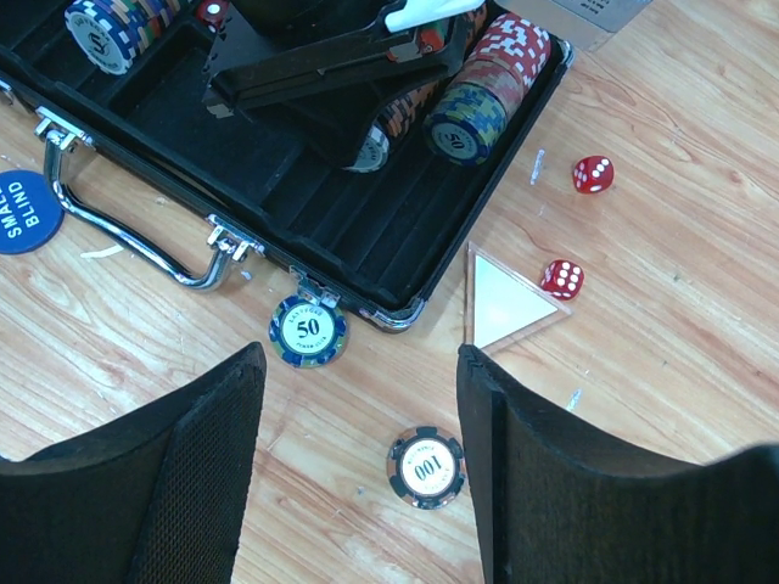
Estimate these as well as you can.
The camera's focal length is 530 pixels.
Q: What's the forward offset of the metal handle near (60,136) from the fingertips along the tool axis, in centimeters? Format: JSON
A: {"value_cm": 14.3}
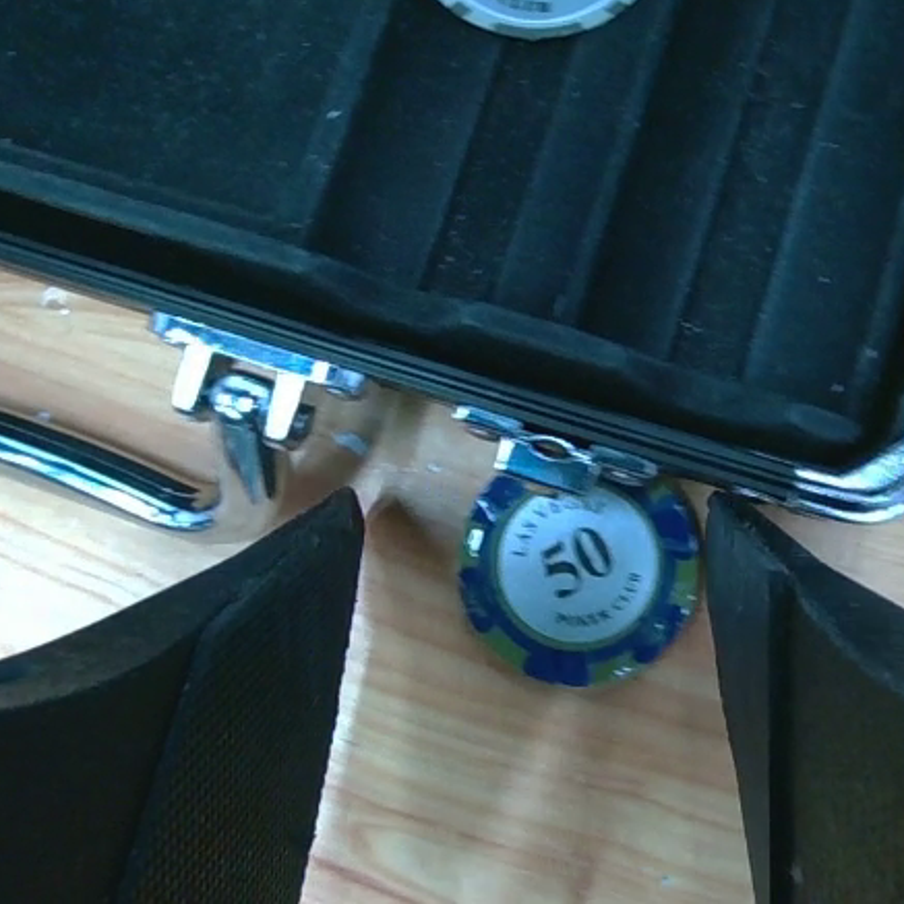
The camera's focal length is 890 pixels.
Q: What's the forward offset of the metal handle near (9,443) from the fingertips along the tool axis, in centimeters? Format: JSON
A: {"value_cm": 1.2}
